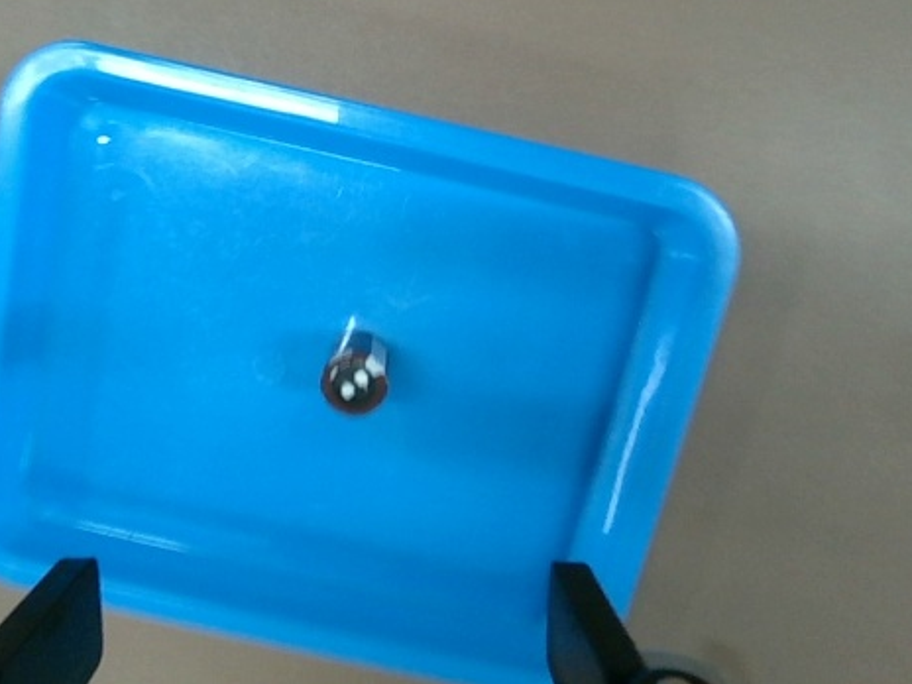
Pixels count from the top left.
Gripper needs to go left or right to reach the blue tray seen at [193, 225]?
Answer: Left.
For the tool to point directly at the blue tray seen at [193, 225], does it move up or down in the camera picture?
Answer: Up.
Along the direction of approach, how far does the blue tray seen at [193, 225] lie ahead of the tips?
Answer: About 20.9 cm.
